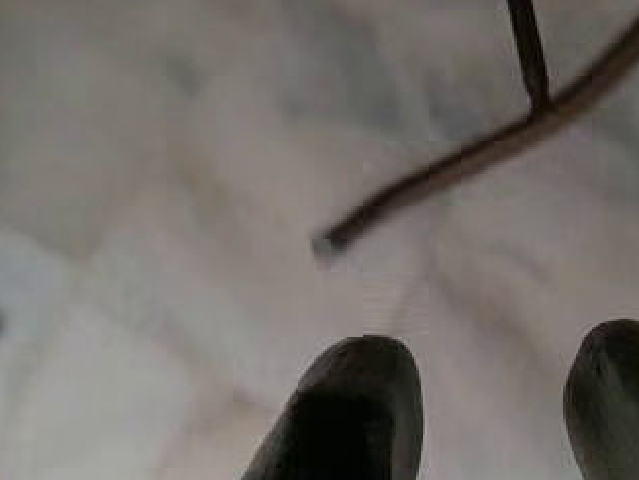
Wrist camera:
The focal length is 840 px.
Question: How much is the distance from point (213, 131) to the pale floor at (84, 123)?
Answer: 133 mm.

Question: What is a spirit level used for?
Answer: It's used to check whether a surface is perfectly horizontal or vertical.

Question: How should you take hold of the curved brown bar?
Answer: Gently, without forcing or bending it.

Question: Looking at this photo, what's the depth of the pale floor at (84, 123)?
Answer: 867 mm.

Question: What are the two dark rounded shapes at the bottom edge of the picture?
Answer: They look like the tips of your gripper's fingers.

Question: How far apart, point to point, are point (542, 472) and point (542, 135)?
Answer: 268 mm.

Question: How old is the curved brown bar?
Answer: I can't tell from a photo.

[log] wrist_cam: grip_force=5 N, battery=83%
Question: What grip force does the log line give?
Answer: 5 N

